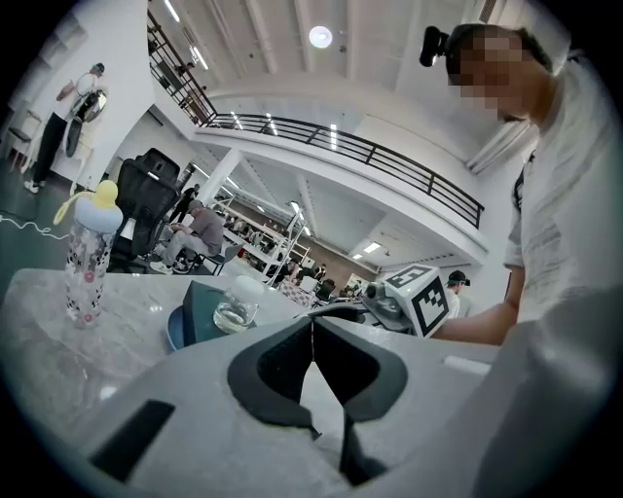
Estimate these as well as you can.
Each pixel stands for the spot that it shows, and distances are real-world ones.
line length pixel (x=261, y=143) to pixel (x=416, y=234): 3.9 metres.
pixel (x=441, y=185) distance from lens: 2.3 metres.
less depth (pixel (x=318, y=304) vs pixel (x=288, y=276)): Pixel (x=288, y=276).
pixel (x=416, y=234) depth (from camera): 2.9 metres.
